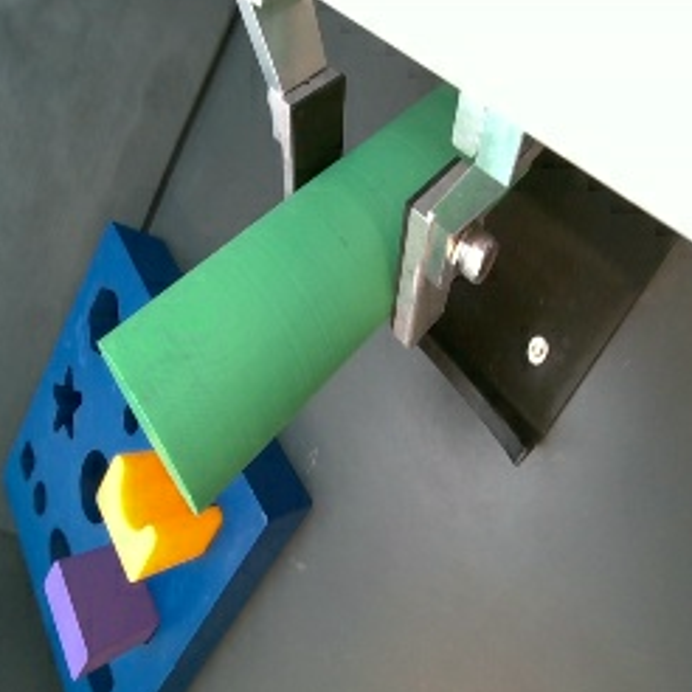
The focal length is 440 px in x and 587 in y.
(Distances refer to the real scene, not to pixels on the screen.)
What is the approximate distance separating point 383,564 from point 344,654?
0.054 m

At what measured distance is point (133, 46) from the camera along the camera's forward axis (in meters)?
0.345

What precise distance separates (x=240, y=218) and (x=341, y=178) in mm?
220

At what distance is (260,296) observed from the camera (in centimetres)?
11.9

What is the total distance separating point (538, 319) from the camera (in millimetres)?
233

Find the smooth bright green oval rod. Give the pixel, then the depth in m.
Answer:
(277, 327), 0.119 m

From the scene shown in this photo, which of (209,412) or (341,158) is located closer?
(209,412)

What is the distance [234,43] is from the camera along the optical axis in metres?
0.359

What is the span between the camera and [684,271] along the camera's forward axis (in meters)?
0.211

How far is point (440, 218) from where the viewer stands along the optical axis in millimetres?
114

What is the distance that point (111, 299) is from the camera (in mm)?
360

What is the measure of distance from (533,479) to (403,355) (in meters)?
0.089

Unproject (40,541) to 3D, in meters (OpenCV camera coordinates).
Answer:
(-0.264, 0.127, 0.368)

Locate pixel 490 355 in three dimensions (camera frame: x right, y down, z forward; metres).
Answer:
(0.079, 0.004, 0.243)

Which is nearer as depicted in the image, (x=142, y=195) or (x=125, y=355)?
(x=125, y=355)

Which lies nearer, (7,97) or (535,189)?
(535,189)

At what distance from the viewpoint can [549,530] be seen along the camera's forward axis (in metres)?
0.231

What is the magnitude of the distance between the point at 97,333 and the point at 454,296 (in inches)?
11.27
